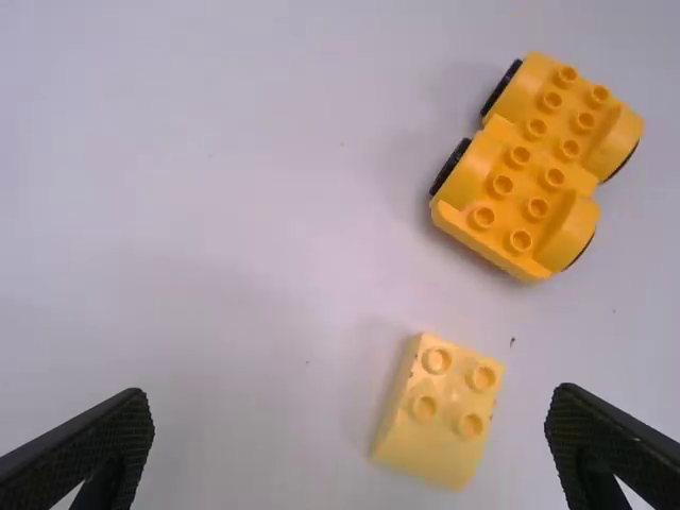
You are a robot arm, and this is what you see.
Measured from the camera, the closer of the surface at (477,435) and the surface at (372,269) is the surface at (477,435).
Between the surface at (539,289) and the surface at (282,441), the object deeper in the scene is the surface at (539,289).
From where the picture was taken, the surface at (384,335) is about 16.2 cm away.
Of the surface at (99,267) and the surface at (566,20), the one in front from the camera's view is the surface at (99,267).
